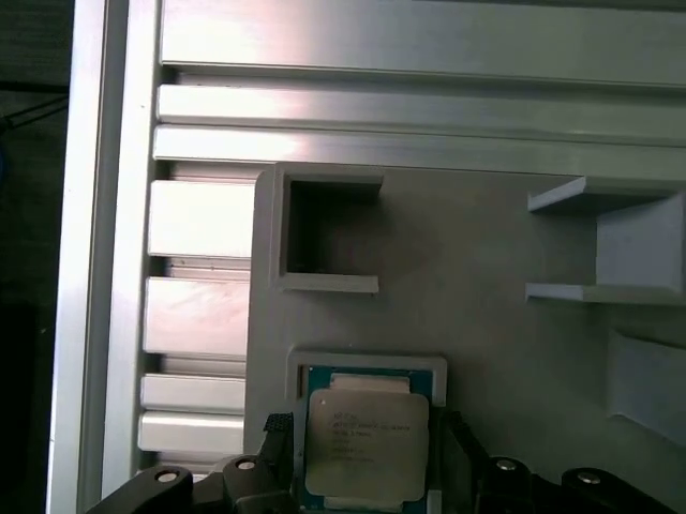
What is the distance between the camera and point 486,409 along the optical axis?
0.164 meters

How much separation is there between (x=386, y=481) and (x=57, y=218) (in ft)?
3.788

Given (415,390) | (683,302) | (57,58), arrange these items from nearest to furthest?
(683,302) < (415,390) < (57,58)

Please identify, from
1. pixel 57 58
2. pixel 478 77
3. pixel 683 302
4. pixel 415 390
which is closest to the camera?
pixel 683 302

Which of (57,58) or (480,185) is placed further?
(57,58)

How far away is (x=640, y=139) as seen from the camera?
0.174 metres

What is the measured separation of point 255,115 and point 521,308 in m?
0.133

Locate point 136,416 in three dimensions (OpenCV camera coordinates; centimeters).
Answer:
(-8.4, 6.4, 17.4)

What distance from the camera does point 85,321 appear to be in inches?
6.84

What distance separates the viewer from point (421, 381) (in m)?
0.154

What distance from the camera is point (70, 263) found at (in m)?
0.174

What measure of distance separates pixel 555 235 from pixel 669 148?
0.206ft

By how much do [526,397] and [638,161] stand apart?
107 millimetres

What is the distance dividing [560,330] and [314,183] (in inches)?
4.38

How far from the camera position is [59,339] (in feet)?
0.570

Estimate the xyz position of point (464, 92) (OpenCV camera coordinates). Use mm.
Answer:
(51, -70, 175)

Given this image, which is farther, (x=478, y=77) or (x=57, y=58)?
(x=57, y=58)

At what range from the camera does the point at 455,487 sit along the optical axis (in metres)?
0.127

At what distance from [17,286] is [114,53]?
1.110 m

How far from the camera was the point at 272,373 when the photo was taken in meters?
0.165

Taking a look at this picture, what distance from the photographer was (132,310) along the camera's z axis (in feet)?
0.572

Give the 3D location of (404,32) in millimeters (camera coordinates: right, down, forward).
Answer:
(26, -95, 175)

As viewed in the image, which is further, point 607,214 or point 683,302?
point 607,214
